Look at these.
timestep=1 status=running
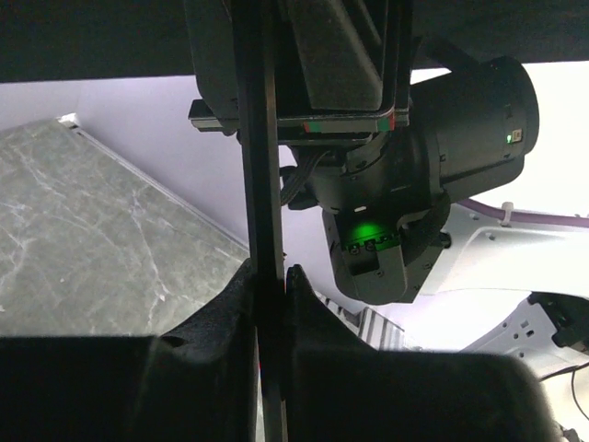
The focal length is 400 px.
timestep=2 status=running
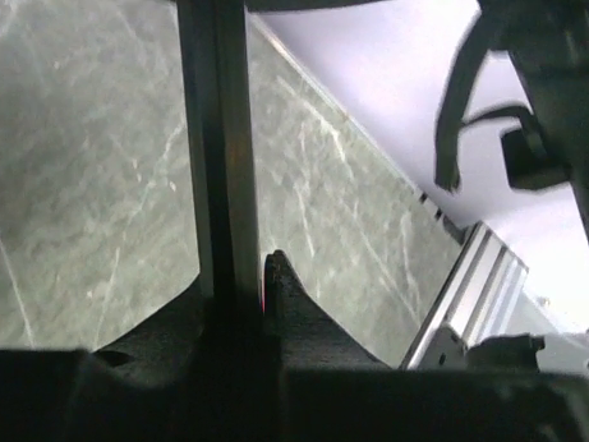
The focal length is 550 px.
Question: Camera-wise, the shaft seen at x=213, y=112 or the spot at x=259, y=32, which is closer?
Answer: the shaft seen at x=213, y=112

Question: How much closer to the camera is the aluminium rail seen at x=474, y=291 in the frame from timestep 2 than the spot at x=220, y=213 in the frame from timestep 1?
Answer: 0.128 m

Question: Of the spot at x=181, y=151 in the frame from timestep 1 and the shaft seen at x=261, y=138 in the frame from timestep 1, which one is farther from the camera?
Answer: the spot at x=181, y=151 in the frame from timestep 1

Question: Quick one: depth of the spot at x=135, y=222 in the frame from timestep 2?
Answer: approximately 0.468 m

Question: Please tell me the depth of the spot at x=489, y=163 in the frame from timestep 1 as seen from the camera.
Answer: approximately 0.224 m

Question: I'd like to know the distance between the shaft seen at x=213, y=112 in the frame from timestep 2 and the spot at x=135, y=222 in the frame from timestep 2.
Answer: approximately 0.403 m

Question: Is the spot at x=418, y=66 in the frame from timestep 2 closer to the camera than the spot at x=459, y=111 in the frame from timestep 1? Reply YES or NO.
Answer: NO

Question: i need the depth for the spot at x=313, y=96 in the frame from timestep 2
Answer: approximately 0.671 m

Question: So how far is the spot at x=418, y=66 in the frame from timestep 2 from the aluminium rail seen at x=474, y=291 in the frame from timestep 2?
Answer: approximately 0.278 m

